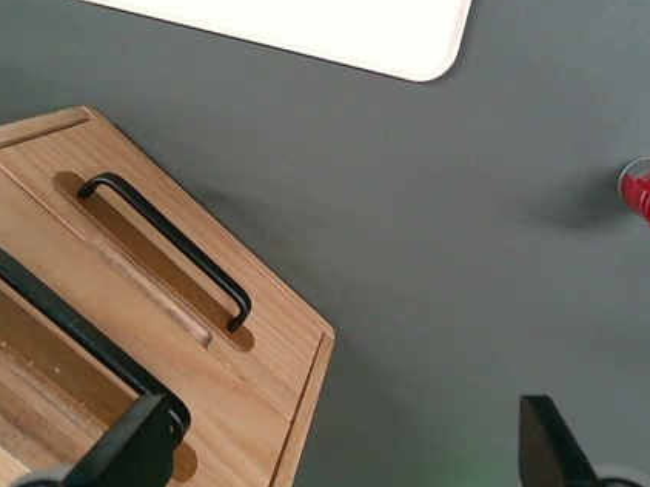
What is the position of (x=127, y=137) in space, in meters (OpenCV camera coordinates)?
(-0.197, -0.107, 0.606)

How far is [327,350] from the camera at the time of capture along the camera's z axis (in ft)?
2.001

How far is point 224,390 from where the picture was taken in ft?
1.507

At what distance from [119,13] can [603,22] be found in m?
0.443

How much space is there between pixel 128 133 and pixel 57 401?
1.063ft

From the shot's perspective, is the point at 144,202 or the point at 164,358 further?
the point at 144,202

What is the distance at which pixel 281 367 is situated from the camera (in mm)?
530

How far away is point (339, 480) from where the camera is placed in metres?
0.732

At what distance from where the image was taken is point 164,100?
58.5 centimetres

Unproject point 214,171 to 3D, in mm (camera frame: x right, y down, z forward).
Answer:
(-110, -73, 606)

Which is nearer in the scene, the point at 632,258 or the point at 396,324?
the point at 632,258

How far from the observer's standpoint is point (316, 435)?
0.711m

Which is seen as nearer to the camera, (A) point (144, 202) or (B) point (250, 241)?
(A) point (144, 202)

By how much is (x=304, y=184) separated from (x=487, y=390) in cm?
30.4

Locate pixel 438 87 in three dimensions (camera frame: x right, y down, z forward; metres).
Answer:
(0.105, -0.145, 0.537)

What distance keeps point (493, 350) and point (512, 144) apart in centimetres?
22.6

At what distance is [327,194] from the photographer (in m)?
0.596

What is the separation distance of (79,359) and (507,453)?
19.68 inches

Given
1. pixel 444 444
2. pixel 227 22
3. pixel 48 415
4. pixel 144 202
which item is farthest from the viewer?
pixel 444 444

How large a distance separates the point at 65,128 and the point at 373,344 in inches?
14.70

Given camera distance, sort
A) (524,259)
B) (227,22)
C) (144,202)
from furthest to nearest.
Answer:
(524,259), (227,22), (144,202)

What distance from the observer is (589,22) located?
49.4 centimetres

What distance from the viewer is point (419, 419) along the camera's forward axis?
0.681 meters
